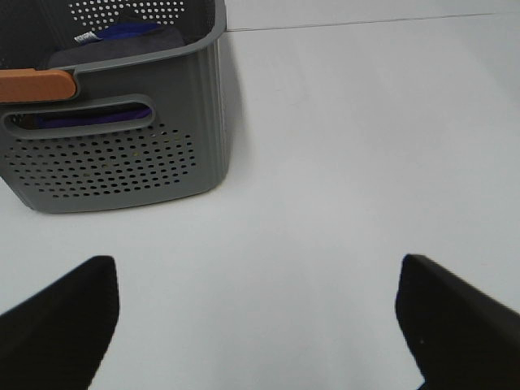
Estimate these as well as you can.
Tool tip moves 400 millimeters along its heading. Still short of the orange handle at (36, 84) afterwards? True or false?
False.

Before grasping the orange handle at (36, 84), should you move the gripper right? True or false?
False.

